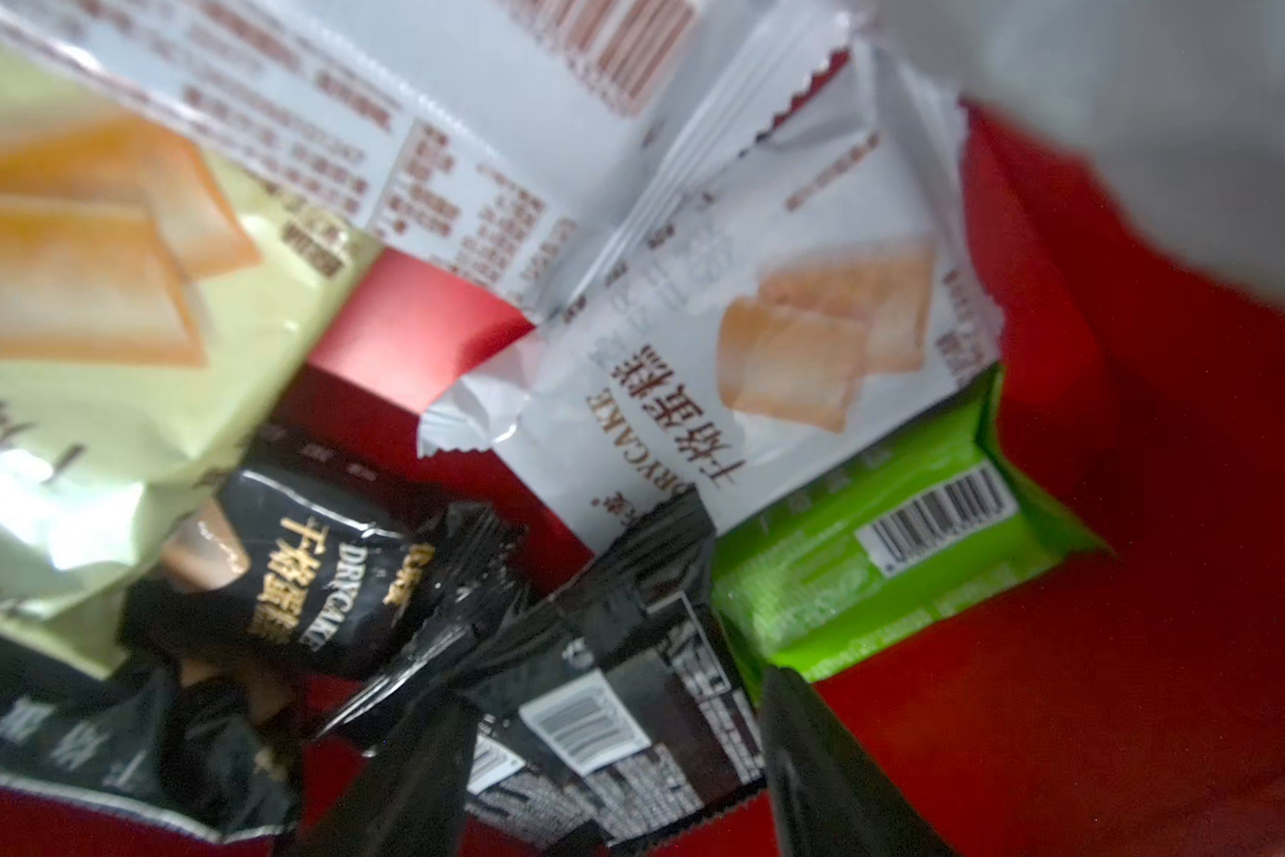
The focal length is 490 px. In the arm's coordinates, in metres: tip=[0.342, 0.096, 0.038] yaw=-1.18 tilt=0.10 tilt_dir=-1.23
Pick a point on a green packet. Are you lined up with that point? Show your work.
Green packet: at (918, 529)
Spot straight below the gripper: (619, 692)
Offset right in the picture ≈ 0.056 m
Offset up in the picture ≈ 0.028 m
Picture right, in the arm's axes = (cos(yaw), sin(yaw)) = (cos(-1.18), sin(-1.18)) = (0.381, -0.925)
Picture up, in the arm's axes = (-sin(yaw), cos(yaw)) = (0.925, 0.381)
Move = offset right · picture right + offset up · picture up = 0.056 · (0.381, -0.925) + 0.028 · (0.925, 0.381) = (0.047, -0.041) m
New position = tip + move = (0.342, 0.096) + (0.047, -0.041) = (0.389, 0.055) m
Distance to move = √(0.047² + (-0.041)²) = 0.062 m
Lined up (within 0.02 m)? 0.062 ≥ 0.02, so no
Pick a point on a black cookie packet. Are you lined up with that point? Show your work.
Black cookie packet: at (304, 566)
Spot straight below the gripper: (619, 692)
Offset right in the picture ≈ -0.055 m
Offset up in the picture ≈ 0.026 m
Picture right, in the arm's axes = (cos(yaw), sin(yaw)) = (cos(-1.18), sin(-1.18)) = (0.381, -0.925)
Picture up, in the arm's axes = (-sin(yaw), cos(yaw)) = (0.925, 0.381)
Move = offset right · picture right + offset up · picture up = -0.055 · (0.381, -0.925) + 0.026 · (0.925, 0.381) = (0.003, 0.061) m
New position = tip + move = (0.342, 0.096) + (0.003, 0.061) = (0.345, 0.157) m
Distance to move = √(0.003² + 0.061²) = 0.061 m
Lined up (within 0.02 m)? 0.061 ≥ 0.02, so no
